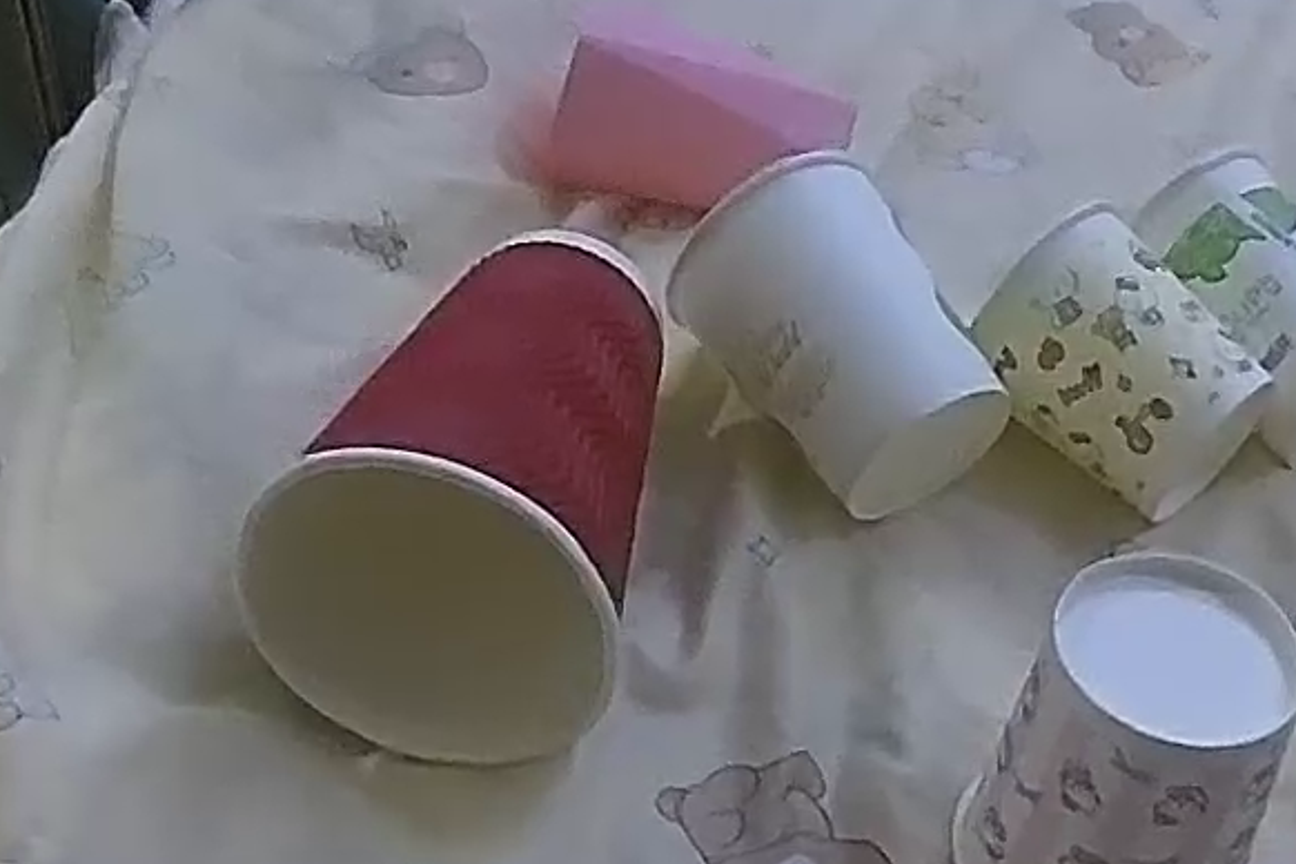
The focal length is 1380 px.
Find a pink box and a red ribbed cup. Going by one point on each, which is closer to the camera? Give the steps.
Pink box: at (693, 105), depth ≈ 44.5 cm
Red ribbed cup: at (477, 504), depth ≈ 26.6 cm
Depths: 26.6 < 44.5
Answer: red ribbed cup
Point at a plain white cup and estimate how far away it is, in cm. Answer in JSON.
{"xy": [840, 335], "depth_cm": 34.7}
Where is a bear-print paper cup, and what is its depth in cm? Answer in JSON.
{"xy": [1125, 773], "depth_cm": 24.2}
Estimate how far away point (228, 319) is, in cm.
35.9
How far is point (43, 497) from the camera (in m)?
0.313
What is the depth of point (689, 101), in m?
0.445
